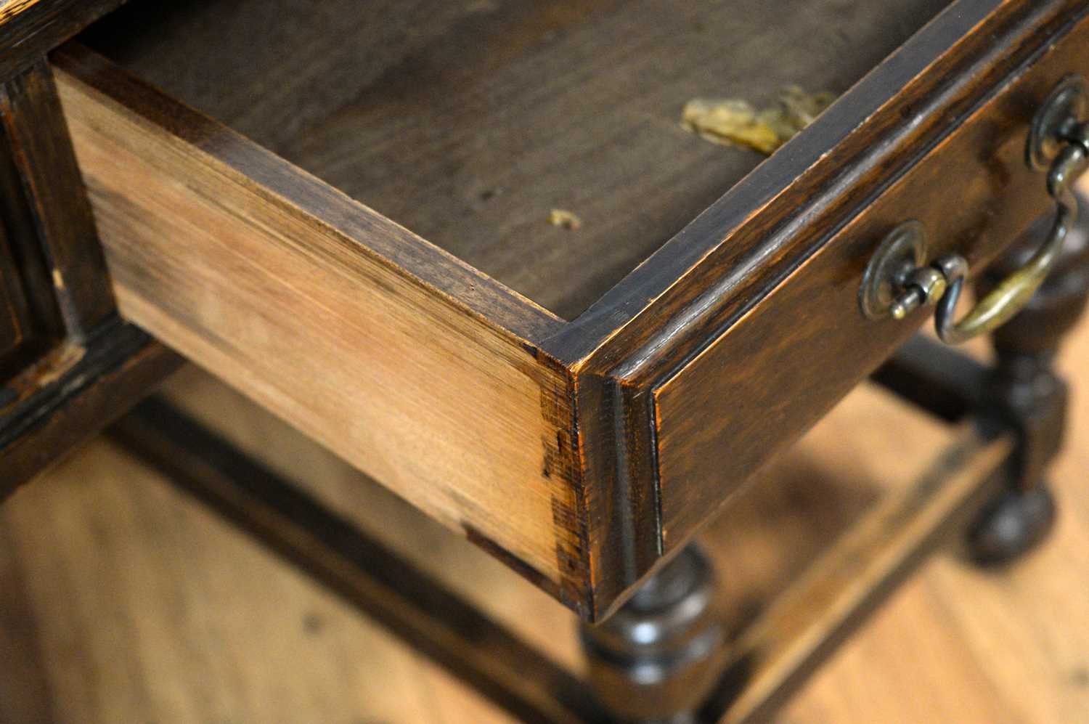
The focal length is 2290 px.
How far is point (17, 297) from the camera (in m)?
0.879
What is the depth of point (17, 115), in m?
0.841
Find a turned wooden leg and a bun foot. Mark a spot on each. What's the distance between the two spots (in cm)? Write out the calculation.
Turned wooden leg: pixel (659, 645), depth ≈ 104.8 cm
Bun foot: pixel (1012, 526), depth ≈ 131.3 cm
Gap across the image ≈ 21.9 cm
Depth gap = 131.3 - 104.8 = 26.5 cm
Total distance = √(gap across the image² + depth gap²) = √(21.9² + 26.5²) = 34.4 cm
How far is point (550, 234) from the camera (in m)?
0.854
